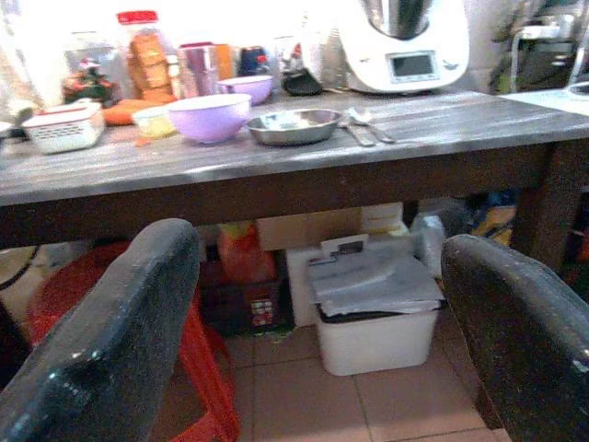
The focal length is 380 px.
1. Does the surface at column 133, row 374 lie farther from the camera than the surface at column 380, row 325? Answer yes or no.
No.
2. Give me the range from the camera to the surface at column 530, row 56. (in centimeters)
It's about 94.5 centimeters away.
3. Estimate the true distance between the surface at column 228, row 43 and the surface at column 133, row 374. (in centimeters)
It comes to 109.3 centimeters.
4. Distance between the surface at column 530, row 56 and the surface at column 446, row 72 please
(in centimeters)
approx 28.7 centimeters
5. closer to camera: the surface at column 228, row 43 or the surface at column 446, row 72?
The surface at column 446, row 72.
